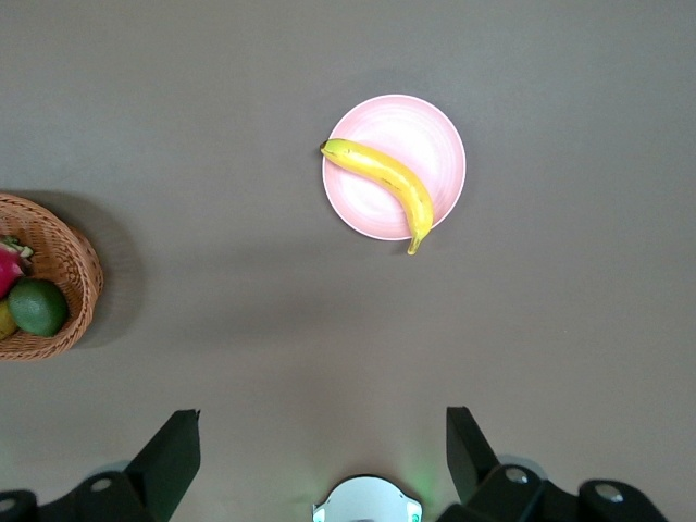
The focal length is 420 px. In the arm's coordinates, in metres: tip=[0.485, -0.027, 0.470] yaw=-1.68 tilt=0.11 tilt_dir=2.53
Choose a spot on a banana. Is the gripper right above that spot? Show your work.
Banana: pixel (359, 158)
Where the gripper would land: (357, 235)
Offset right in the picture ≈ 0.005 m
Offset up in the picture ≈ 0.110 m
Picture right, in the arm's axes = (cos(yaw), sin(yaw)) = (cos(-1.68), sin(-1.68)) = (-0.109, -0.994)
Picture up, in the arm's axes = (-sin(yaw), cos(yaw)) = (0.994, -0.109)
Move = offset right · picture right + offset up · picture up = 0.005 · (-0.109, -0.994) + 0.110 · (0.994, -0.109) = (0.109, -0.017) m
Target = tip + move = (0.485, -0.027) + (0.109, -0.017) = (0.594, -0.044) m
Distance to move = √(0.109² + (-0.017)²) = 0.110 m
Lined up (within 0.02 m)? 0.110 ≥ 0.02, so no
